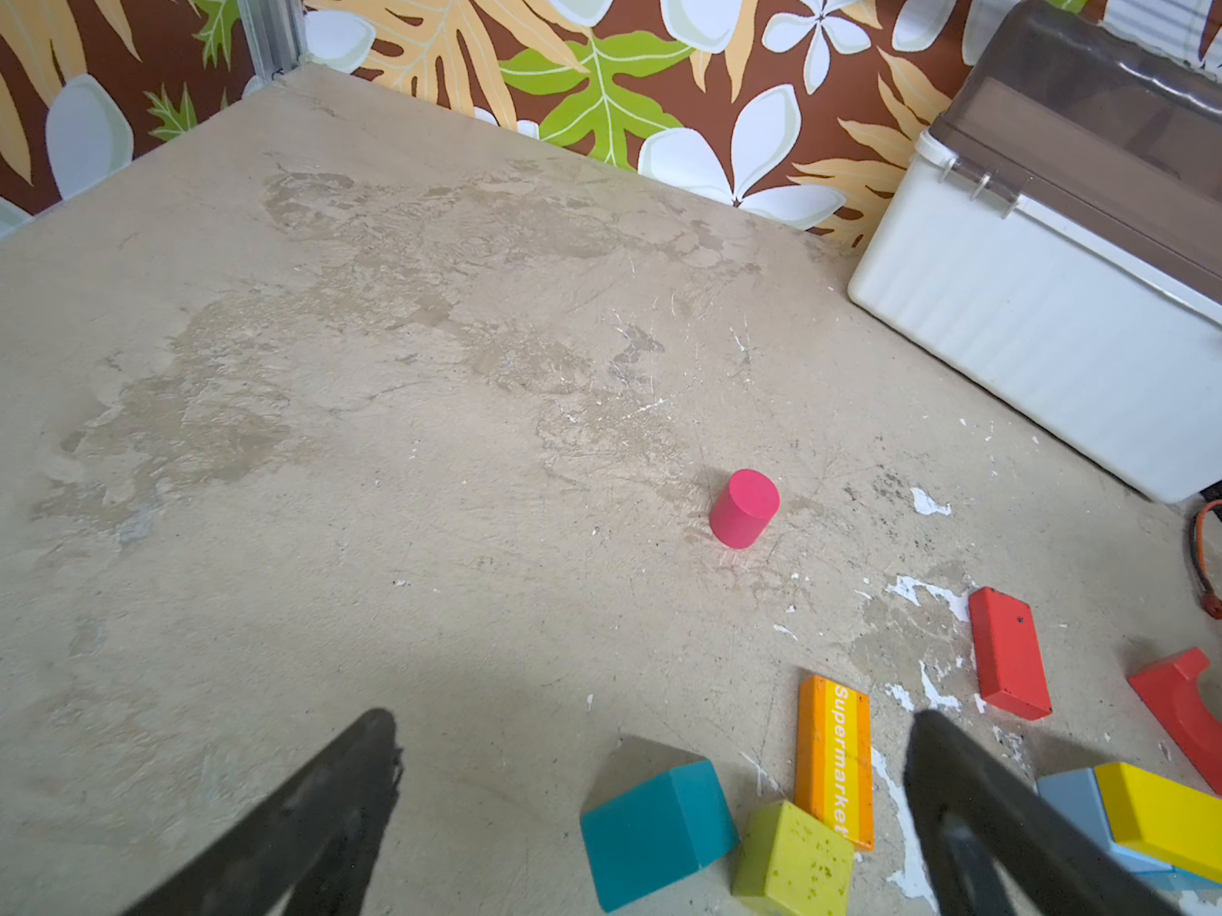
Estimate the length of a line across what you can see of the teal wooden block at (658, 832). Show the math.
Real size ≈ 5.4 cm
Opposite edges: (591, 864), (725, 801)
Size in the image = sqrt((725 - 591)^2 + (864 - 801)^2) = 148 px
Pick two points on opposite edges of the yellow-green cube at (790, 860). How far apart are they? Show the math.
Real size ≈ 4.0 cm
Opposite edges: (739, 852), (852, 870)
Size in the image = sqrt((852 - 739)^2 + (870 - 852)^2) = 114 px
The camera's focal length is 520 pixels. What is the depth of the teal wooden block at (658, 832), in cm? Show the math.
Depth = focal length * real size / size in the image = 520 * 5.4 / 148 = 19.0 cm
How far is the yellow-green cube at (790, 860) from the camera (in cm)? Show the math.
Depth = focal length * real size / size in the image = 520 * 4.0 / 114 = 18.2 cm
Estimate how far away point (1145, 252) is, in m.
0.344
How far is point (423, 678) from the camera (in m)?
0.211
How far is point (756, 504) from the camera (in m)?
0.272
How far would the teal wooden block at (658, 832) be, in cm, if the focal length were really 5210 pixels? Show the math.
Depth = focal length * real size / size in the image = 5210 * 5.4 / 148 = 190.1 cm
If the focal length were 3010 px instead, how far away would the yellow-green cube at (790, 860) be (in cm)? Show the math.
Depth = focal length * real size / size in the image = 3010 * 4.0 / 114 = 105.6 cm
